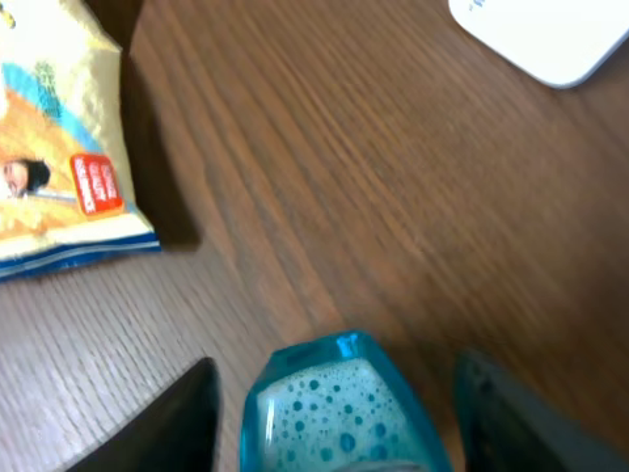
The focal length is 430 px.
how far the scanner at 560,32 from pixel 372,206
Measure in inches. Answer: 4.7 in
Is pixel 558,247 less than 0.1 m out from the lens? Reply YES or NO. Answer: NO
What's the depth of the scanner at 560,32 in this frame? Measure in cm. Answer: 19.5 cm
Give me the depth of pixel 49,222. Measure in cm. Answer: 18.3 cm
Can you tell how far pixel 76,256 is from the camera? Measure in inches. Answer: 7.8 in
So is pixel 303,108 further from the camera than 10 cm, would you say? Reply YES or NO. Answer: YES
